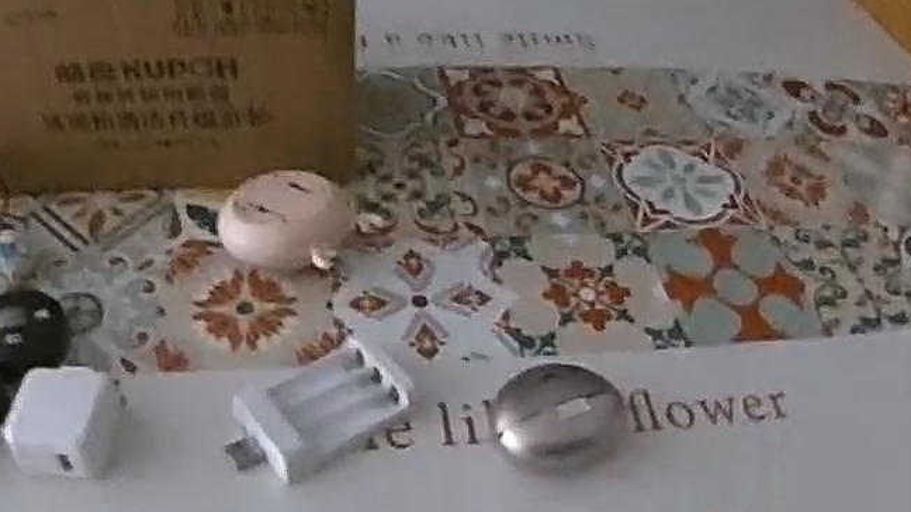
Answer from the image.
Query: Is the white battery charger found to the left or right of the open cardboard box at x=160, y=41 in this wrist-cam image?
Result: Right
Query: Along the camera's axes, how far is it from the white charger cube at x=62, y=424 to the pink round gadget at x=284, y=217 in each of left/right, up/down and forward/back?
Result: Right by 9.4 cm, up by 9.6 cm, forward by 8.4 cm
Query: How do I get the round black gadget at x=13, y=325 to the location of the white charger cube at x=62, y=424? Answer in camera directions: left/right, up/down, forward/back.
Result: Right by 4.0 cm, down by 4.1 cm, back by 4.5 cm
